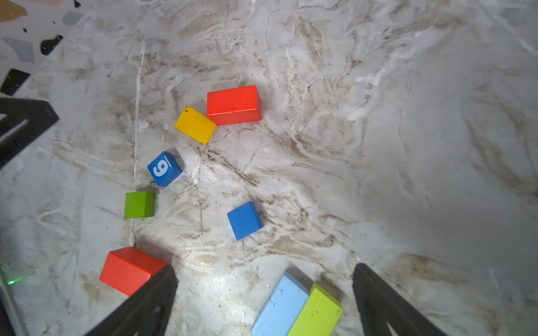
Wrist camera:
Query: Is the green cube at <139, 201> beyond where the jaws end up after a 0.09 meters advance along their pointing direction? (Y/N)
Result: Y
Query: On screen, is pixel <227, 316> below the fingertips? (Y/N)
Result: Y.
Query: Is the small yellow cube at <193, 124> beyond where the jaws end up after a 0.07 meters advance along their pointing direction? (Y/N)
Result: Y
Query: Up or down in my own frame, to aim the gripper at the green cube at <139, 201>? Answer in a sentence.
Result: For pointing at the green cube at <139, 201>, the required vertical shift in the gripper's frame is down.
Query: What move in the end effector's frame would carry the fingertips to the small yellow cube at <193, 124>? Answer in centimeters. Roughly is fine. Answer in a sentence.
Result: Measured from the fingertips in gripper coordinates, the small yellow cube at <193, 124> lies 9 centimeters left, 3 centimeters up and 17 centimeters forward.
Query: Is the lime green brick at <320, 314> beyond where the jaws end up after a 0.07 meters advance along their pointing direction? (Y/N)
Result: N
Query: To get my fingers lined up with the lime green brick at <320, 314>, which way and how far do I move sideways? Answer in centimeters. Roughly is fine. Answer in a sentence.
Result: The lateral shift required before the jaws line up with the lime green brick at <320, 314> is 5 centimeters right.
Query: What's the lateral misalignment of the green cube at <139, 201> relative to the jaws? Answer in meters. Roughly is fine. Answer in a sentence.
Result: Seen from the wrist camera, the green cube at <139, 201> is offset from the fingertips by 0.15 meters left.
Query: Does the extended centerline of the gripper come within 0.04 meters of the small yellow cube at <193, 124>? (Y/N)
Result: N
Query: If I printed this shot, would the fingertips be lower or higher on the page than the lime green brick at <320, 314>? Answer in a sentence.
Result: The fingertips are higher in the shot.
